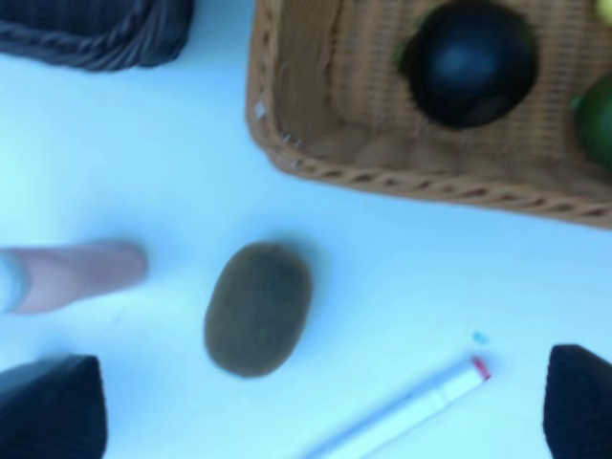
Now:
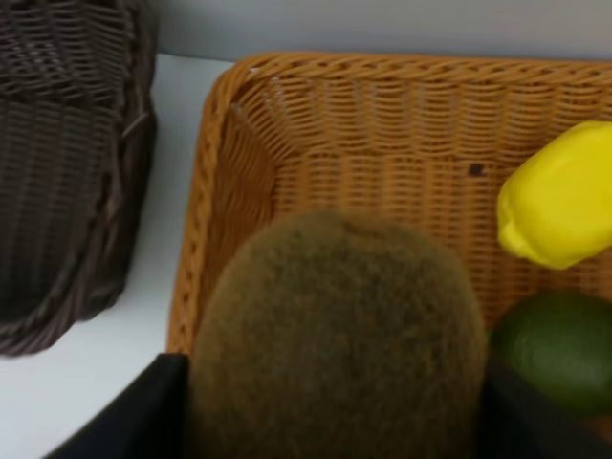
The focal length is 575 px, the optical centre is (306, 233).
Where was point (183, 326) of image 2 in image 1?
[263, 65]
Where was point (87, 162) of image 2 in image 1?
out of view
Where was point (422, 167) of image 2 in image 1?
out of view
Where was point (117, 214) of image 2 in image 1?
out of view
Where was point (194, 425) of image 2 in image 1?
on the gripper
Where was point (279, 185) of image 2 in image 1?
out of view
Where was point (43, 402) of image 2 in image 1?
[106, 149]
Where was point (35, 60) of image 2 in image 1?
out of view
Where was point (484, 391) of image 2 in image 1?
on the gripper
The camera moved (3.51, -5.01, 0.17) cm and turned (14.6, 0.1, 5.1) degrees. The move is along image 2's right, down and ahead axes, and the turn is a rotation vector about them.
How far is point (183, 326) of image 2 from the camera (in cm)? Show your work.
Match in image 1: (263, 65)
Lens distortion: small
Without the rotation = (263, 65) rotated by (-14.6, -0.1, -5.1) degrees = (256, 220)
Disparity in y = 220 - 326 = -106 px
Pixels from centre = 220 - 233 = -13 px
Depth = (focal length · move down - pixels from centre · move ahead) / disparity = (575 · (-5.01) - (-13) · 0.17) / (-106) = (-2880.75 - (-2.21)) / (-106) = -2878.54 / (-106) = 27.2 cm
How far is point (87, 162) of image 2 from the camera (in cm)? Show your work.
Match in image 1: out of view, so can't triangulate
Depth ≈ 37.3 cm
